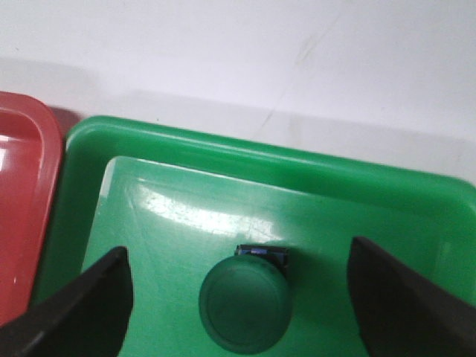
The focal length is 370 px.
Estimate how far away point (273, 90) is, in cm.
23.6
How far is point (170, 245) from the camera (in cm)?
23.5
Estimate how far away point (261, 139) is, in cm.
23.3
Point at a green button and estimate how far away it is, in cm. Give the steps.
Pixel: (245, 297)
Edge pixels: (199, 304), (291, 304)
Apparent size = 291 - 199 = 92 px
Real size ≈ 3.7 cm
Distance = focal length × real size / apparent size = 370 × 3.7 / 92 = 14.9 cm
